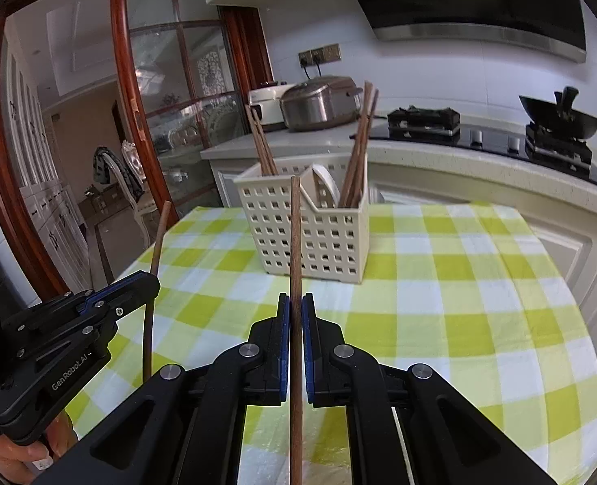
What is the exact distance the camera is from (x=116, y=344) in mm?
276

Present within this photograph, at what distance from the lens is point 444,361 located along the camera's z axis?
0.196m

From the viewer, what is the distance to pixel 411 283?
0.295 metres

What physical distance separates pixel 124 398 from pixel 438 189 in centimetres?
67.8

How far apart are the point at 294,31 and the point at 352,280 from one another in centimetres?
138.1

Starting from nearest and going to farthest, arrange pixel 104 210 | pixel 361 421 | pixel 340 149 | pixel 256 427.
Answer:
1. pixel 361 421
2. pixel 256 427
3. pixel 340 149
4. pixel 104 210

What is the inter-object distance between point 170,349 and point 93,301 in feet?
0.607

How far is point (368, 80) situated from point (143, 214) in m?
2.089

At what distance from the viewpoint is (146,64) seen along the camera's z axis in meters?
0.829

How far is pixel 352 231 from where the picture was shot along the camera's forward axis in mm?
269

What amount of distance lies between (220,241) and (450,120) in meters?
0.682

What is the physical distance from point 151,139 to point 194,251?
0.882 m

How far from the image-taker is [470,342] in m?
0.203

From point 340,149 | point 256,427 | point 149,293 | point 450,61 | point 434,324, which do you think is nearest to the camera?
point 149,293

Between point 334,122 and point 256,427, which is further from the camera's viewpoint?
point 334,122

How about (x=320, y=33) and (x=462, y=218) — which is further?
(x=320, y=33)

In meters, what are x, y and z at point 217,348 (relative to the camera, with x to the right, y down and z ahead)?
(-0.093, 0.123, 0.262)

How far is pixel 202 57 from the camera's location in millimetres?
1054

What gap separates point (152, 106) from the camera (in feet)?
3.111

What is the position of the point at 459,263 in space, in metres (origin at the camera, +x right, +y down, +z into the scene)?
(0.230, 0.030, 0.303)

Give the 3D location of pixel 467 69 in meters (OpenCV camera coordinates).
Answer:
(0.670, -0.675, 0.635)

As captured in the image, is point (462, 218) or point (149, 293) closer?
point (149, 293)

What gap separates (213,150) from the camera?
103.2 centimetres
